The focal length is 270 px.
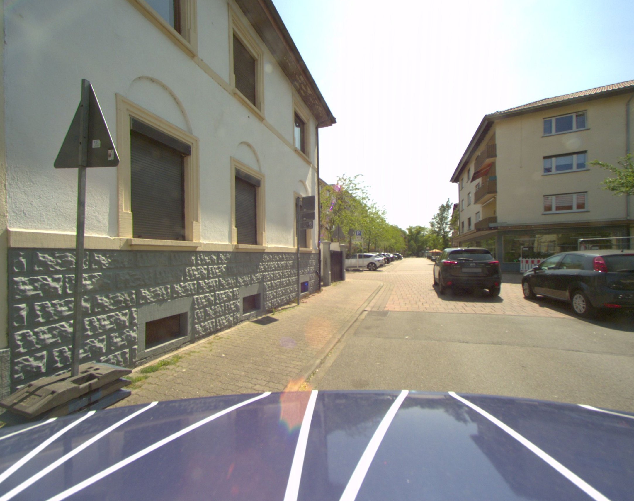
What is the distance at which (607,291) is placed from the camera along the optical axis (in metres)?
5.45

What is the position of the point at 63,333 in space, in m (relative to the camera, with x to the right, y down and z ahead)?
(-2.18, 0.72, 2.25)

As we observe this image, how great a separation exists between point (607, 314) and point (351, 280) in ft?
39.9

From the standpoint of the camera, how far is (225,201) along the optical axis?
5.00 m

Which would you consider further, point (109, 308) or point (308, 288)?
point (308, 288)

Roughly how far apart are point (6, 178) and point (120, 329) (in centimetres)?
177

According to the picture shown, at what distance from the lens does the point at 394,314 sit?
761cm

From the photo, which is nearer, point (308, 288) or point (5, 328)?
point (5, 328)

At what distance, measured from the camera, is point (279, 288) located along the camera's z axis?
22.8 ft

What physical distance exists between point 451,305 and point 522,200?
16971 millimetres

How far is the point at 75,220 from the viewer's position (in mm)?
2766

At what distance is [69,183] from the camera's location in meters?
2.26

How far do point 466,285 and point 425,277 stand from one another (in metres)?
9.62

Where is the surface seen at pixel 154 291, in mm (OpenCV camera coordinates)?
(-2169, 546, 3505)

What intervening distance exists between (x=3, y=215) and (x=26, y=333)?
1039mm

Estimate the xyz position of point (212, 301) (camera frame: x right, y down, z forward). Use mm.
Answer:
(-1808, 881, 4566)

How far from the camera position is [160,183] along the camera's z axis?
3845 mm

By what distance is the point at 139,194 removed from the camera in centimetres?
353

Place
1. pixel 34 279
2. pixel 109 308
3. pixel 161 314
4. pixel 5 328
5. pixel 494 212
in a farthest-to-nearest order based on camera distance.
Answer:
pixel 494 212 → pixel 161 314 → pixel 109 308 → pixel 34 279 → pixel 5 328

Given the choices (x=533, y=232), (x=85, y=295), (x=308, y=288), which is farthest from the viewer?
(x=533, y=232)

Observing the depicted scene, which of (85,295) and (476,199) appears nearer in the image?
(85,295)

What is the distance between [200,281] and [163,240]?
84 centimetres

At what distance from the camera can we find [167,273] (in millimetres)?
3721
